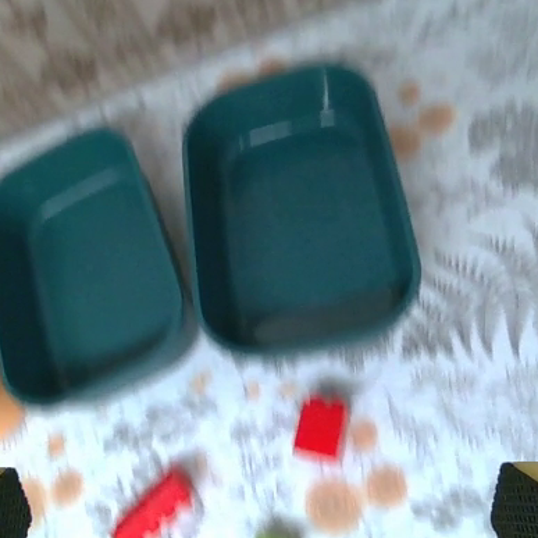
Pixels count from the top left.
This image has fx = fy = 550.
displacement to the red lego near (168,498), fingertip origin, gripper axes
left: 6.1 cm / down: 23.5 cm / forward: 22.0 cm

